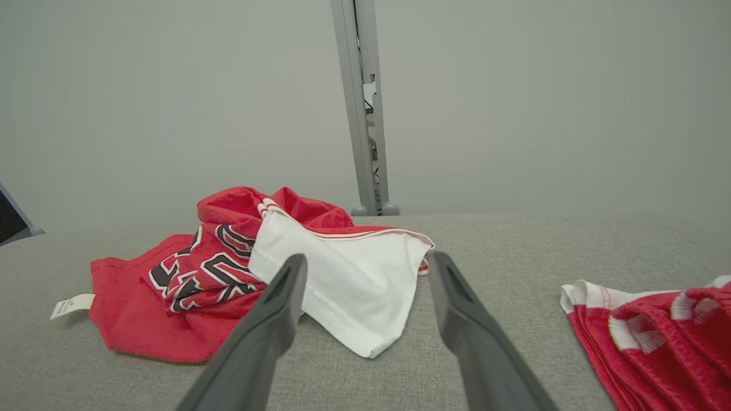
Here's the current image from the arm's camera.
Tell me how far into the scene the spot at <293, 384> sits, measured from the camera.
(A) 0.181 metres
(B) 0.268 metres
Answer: A
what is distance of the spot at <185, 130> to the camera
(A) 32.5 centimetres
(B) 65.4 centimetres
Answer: B
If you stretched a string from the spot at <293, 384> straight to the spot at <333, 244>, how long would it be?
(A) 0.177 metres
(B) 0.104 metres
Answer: B
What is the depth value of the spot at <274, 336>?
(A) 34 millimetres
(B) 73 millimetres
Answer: B
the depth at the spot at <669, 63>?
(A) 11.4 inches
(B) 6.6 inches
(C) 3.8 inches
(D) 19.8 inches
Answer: D
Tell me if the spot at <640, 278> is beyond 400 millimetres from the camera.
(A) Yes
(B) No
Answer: B
